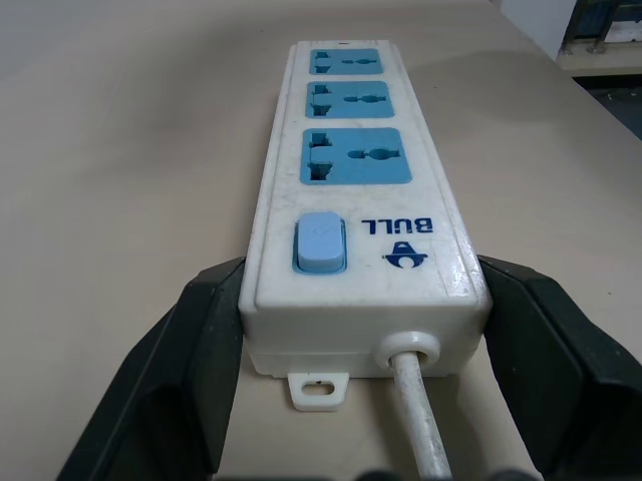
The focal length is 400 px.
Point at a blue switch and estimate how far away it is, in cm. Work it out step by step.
Location: (321, 242)
Edges: (294, 243), (345, 243)
Size in the image = 345 - 294 = 51 px
True size ≈ 1.2 cm
Depth = focal length × true size / size in the image = 400 × 1.2 / 51 = 9.4 cm
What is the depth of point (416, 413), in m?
0.083
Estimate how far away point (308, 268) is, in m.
0.089
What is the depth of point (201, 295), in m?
0.075
